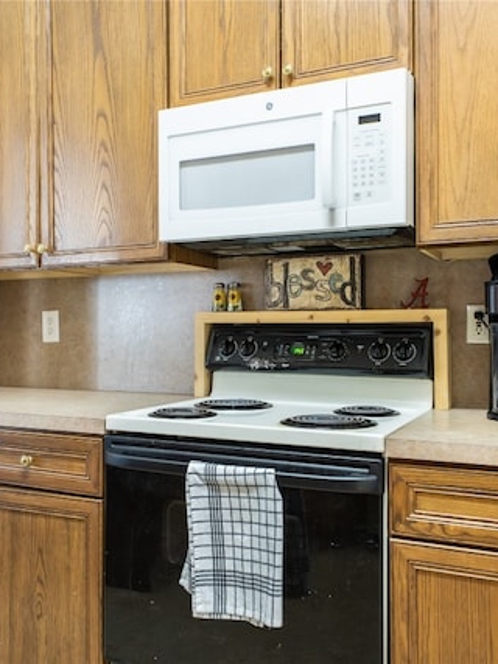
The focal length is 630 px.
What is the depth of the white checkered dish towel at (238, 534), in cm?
146.3
